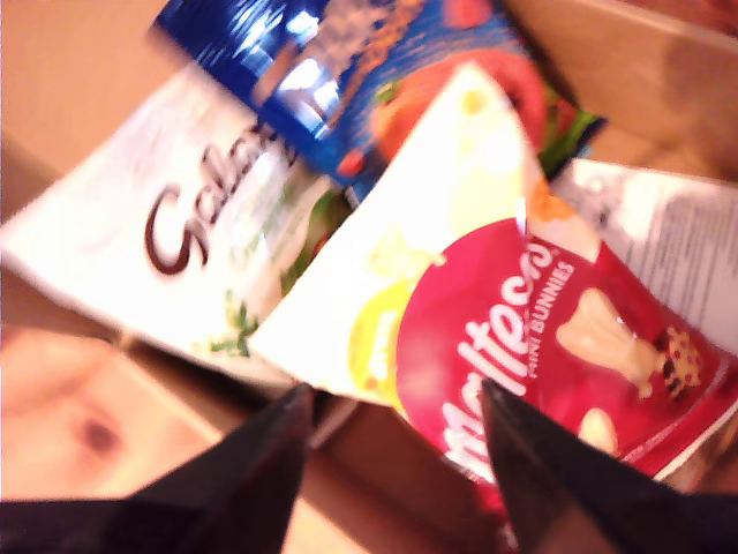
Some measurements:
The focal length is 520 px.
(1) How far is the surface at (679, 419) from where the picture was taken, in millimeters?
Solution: About 171 millimeters.
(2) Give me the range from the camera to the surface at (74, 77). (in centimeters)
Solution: Maybe 24.6 centimeters.
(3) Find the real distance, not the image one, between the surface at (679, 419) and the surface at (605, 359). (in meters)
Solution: That's roughly 0.030 meters.
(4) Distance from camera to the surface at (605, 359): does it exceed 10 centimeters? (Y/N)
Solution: Y
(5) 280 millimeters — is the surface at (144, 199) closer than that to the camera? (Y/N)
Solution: Y
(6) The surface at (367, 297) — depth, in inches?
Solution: I'd estimate 6.9 inches.
